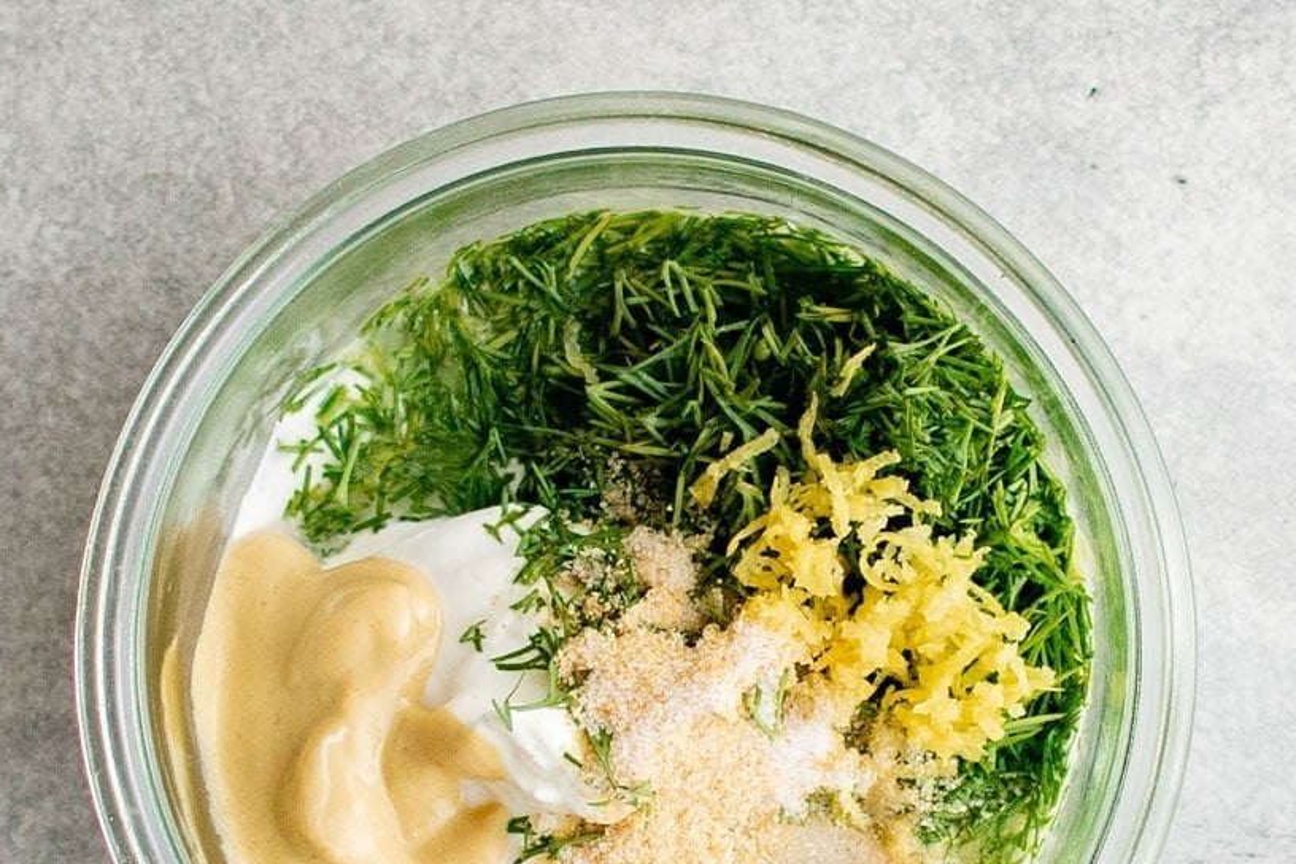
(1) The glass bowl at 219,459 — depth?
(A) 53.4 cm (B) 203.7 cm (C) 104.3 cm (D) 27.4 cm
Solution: D
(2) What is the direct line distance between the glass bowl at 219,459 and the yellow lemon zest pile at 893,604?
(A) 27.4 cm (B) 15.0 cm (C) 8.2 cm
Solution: C
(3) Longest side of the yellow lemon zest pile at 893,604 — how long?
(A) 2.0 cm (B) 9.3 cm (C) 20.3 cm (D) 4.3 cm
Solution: D
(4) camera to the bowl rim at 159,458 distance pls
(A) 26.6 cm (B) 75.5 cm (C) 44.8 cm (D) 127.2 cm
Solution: A
